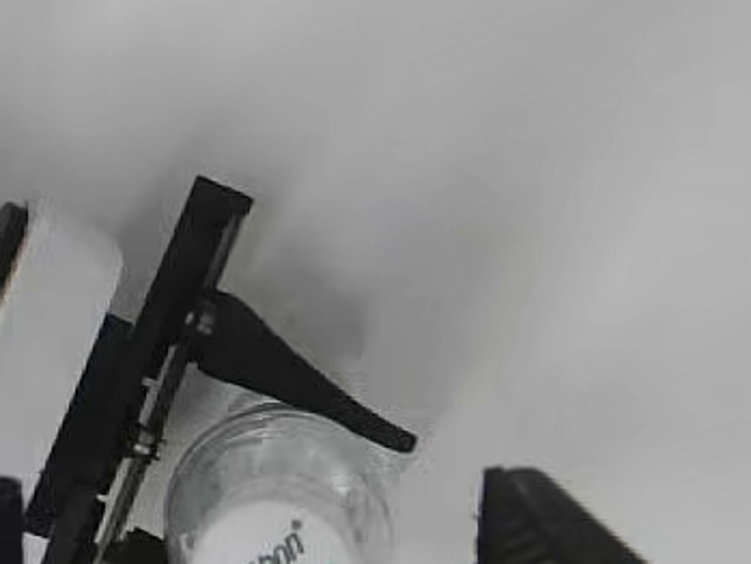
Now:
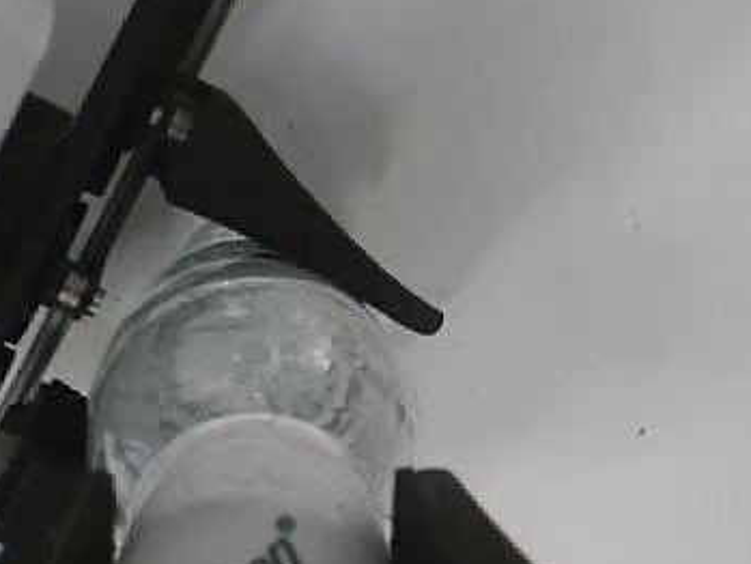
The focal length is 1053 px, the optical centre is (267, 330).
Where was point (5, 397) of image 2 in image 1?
[103, 536]
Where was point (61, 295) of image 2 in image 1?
[136, 447]
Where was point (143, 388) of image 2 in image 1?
[197, 496]
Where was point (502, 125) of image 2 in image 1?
[452, 301]
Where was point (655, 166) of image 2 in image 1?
[573, 318]
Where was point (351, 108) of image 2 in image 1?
[336, 301]
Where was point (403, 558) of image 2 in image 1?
on the gripper
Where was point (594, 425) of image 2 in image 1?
hidden
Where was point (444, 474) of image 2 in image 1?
on the gripper
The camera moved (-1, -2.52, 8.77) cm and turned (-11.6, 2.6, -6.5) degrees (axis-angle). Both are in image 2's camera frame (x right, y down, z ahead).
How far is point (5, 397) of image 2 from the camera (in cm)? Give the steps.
In image 1: (103, 536)
Lens distortion: small
With the camera's turn undone = (103, 536) rotated by (11.6, -2.6, 6.5) degrees = (47, 299)
Parallax in y = 299 - 397 = -98 px
Pixels from centre = 299 - 330 = -31 px
Depth = (focal length * move down - pixels from centre * move ahead) / parallax = (1053 * (-2.52) - (-31) * 8.77) / (-98) = (-2653.56 - (-271.87)) / (-98) = -2381.69 / (-98) = 24.3 cm
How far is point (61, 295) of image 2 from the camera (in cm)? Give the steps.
In image 1: (136, 447)
Lens distortion: small
With the camera's turn undone = (136, 447) rotated by (11.6, -2.6, 6.5) degrees = (87, 215)
Parallax in y = 215 - 295 = -80 px
Pixels from centre = 215 - 330 = -115 px
Depth = (focal length * move down - pixels from centre * move ahead) / parallax = (1053 * (-2.52) - (-115) * 8.77) / (-80) = (-2653.56 - (-1008.55)) / (-80) = -1645.01 / (-80) = 20.6 cm
